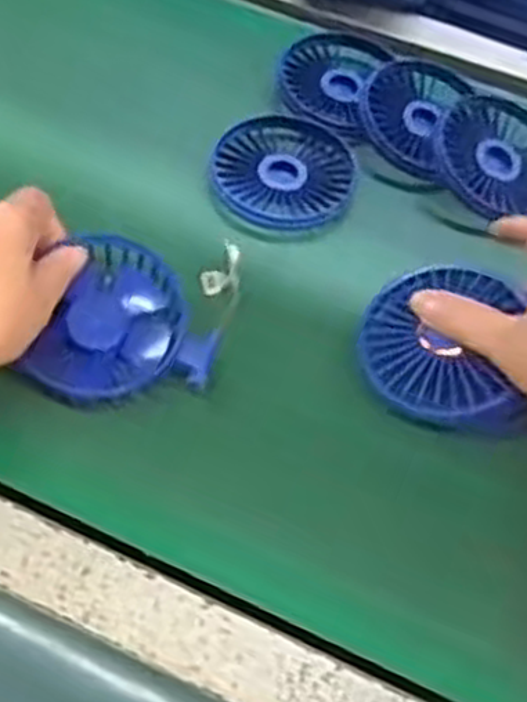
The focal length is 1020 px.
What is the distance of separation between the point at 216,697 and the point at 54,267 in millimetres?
212

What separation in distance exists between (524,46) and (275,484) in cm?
33.5

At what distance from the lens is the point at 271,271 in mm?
580

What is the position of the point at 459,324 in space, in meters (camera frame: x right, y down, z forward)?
(0.093, -0.013, 0.494)

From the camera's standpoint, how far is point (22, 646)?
0.432 metres

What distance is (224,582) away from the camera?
1.802 ft

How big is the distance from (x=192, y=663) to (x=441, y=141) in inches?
12.99

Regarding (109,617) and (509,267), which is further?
(509,267)

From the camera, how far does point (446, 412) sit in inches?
19.95

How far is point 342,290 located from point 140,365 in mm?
138

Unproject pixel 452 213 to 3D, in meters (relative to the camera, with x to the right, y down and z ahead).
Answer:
(0.112, -0.082, 0.612)

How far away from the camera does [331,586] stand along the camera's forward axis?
54.0 centimetres

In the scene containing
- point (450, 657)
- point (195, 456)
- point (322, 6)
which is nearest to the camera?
point (450, 657)

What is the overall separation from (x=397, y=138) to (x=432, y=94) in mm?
35

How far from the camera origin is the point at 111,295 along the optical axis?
51.7cm

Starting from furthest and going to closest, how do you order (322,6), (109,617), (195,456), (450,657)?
1. (322,6)
2. (195,456)
3. (450,657)
4. (109,617)

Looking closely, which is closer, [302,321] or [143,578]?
[143,578]

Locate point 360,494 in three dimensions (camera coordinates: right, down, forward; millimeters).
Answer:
(50, 74, 546)

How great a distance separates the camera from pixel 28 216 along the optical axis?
0.470 metres

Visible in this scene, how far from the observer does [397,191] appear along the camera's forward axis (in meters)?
0.622

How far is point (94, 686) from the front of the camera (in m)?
0.427
